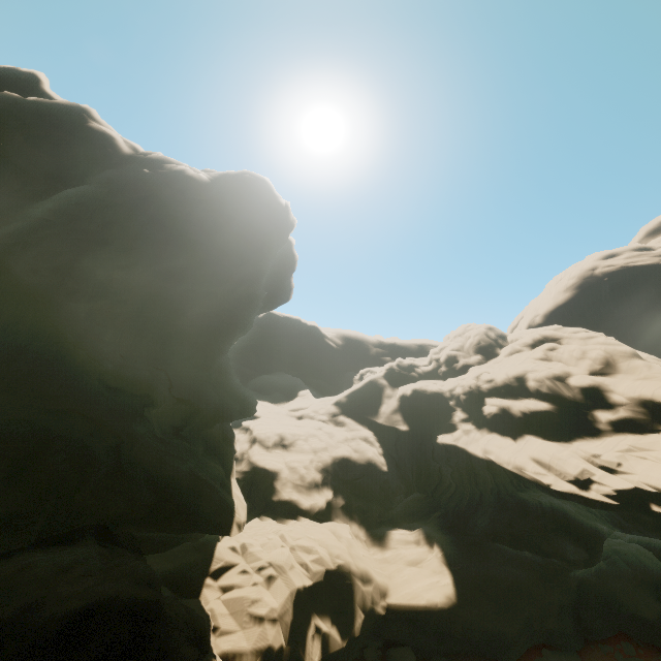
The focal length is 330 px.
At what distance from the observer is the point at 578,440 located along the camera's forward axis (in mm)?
22359

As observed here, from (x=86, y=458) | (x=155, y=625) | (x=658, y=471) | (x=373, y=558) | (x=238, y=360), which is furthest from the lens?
(x=238, y=360)

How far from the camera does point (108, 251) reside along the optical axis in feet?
53.8

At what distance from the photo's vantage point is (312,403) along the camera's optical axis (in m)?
41.7

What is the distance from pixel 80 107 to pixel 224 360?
20.5m

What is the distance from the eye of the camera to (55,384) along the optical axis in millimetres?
13211

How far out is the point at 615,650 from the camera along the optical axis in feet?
80.6

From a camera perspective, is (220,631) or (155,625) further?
(220,631)

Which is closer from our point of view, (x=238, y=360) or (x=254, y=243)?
(x=254, y=243)

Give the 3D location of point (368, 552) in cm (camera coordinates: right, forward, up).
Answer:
(279, 2450, -1642)

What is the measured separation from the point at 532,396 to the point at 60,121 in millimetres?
39704

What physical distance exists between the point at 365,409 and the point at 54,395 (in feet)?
105

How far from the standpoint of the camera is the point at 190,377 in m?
17.9

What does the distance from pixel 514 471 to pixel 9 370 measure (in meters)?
28.2

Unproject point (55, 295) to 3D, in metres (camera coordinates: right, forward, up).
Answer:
(-12.34, 14.81, 1.55)

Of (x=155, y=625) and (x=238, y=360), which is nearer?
(x=155, y=625)

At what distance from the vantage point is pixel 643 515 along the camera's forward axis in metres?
17.4

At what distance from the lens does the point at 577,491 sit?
18.8m

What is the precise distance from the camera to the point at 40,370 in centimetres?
1324

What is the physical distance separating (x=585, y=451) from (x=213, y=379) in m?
23.3

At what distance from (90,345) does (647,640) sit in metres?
44.4

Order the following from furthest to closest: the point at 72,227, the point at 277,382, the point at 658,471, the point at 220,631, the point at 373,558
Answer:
the point at 277,382, the point at 373,558, the point at 658,471, the point at 72,227, the point at 220,631

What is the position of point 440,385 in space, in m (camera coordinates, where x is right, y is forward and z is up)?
(12.66, 38.03, -6.36)
